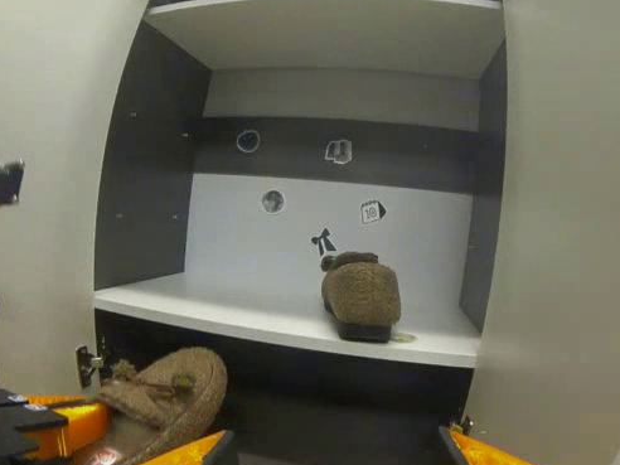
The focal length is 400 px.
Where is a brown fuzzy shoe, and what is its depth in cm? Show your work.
Position in the image: (363, 282)
Edges: (323, 297), (400, 297)
Size in the image = 400 − 323 = 77 px
Physical size ≈ 8.1 cm
Distance from the camera = focal length × physical size / size in the image = 400 × 8.1 / 77 = 42.1 cm
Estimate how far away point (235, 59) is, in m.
0.594
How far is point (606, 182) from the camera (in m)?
0.172
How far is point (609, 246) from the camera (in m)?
0.169
